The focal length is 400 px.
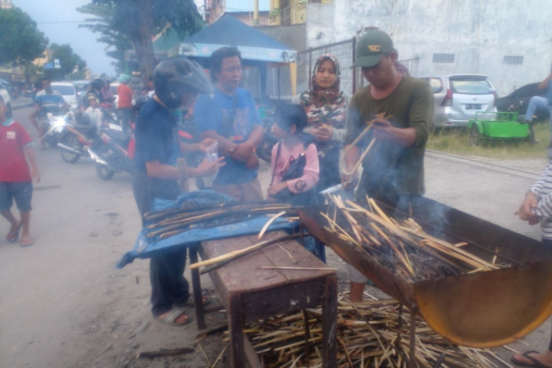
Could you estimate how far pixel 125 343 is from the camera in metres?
3.01

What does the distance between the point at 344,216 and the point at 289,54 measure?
28.5 ft

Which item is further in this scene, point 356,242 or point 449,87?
point 449,87

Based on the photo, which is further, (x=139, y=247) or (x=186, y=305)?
(x=186, y=305)

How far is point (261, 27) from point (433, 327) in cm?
1601

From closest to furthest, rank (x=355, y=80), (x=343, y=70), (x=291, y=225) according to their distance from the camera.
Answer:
(x=291, y=225)
(x=355, y=80)
(x=343, y=70)

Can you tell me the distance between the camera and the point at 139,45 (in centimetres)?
1292

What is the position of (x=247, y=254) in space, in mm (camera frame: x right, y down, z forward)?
(-155, 378, 2164)

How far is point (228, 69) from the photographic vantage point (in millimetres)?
3345

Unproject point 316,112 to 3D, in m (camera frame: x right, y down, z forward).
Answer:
(0.36, -0.64, 3.59)

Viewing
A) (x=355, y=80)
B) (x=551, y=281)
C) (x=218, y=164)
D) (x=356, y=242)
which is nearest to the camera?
(x=551, y=281)

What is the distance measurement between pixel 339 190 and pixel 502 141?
7.96 meters

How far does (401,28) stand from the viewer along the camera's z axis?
16087 millimetres

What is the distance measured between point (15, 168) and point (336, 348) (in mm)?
4527

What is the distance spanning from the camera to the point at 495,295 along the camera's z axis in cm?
166

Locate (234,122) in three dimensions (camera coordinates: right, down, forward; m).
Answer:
(-0.36, -0.54, 3.51)

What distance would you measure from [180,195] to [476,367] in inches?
87.9

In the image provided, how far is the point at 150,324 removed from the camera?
323 centimetres

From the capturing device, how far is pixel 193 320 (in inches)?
128

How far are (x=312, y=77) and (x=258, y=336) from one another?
89.1 inches

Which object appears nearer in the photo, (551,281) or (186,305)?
(551,281)

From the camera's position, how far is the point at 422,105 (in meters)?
2.64

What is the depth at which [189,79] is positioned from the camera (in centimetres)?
283
